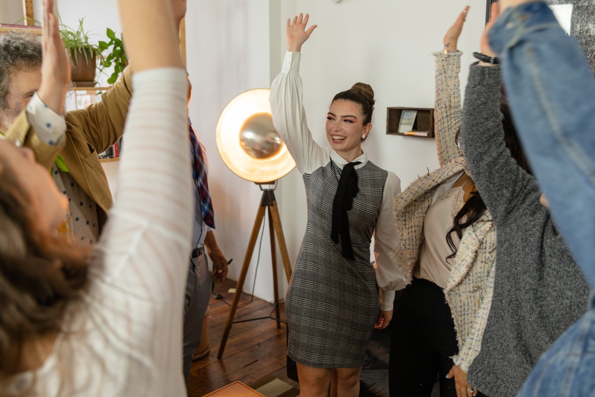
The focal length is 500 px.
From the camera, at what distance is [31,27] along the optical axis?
2451mm

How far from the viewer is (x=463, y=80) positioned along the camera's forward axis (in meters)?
2.58

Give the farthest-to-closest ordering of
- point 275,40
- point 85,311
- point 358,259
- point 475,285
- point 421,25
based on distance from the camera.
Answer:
point 275,40, point 421,25, point 358,259, point 475,285, point 85,311

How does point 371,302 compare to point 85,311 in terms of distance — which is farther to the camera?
point 371,302

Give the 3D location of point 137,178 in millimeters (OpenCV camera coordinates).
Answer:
(-161, -20, 509)

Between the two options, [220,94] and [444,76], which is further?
[220,94]

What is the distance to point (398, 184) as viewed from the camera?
203cm

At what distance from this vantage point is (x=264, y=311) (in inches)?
141

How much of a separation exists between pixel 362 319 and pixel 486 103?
49.7 inches

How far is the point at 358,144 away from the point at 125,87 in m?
1.01

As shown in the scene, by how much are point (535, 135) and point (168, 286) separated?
15.1 inches

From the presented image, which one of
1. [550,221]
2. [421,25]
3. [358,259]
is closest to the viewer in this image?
[550,221]

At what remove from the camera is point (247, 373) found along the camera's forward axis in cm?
280

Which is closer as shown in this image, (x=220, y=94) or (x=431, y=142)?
(x=431, y=142)

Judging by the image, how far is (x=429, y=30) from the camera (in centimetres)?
267

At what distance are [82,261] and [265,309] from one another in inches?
126

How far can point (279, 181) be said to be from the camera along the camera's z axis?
141 inches

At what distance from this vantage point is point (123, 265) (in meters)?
0.49

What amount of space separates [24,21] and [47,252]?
457cm

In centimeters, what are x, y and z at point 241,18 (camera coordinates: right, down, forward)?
(-38, -124, 348)

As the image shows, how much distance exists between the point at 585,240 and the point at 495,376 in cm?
79

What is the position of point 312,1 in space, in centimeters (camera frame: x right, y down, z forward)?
(10, -125, 323)

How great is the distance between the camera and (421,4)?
8.83ft
